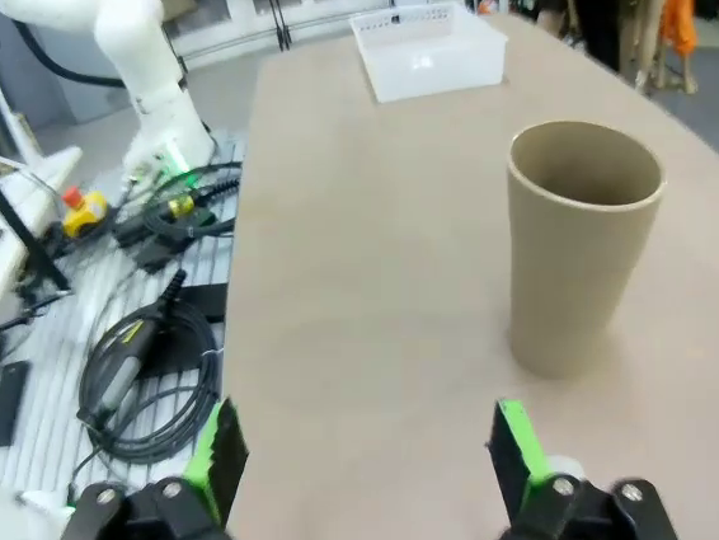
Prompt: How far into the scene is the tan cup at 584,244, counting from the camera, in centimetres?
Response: The depth is 20.2 cm.

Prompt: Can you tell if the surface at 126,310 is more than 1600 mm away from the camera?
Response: No.

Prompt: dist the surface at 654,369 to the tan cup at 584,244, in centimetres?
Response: Best guess: 16.3 cm.

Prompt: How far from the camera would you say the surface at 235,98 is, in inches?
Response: The depth is 114.8 in.

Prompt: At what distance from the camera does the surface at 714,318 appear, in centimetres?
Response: Around 30.0 cm.

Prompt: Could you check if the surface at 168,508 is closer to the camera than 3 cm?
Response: No.

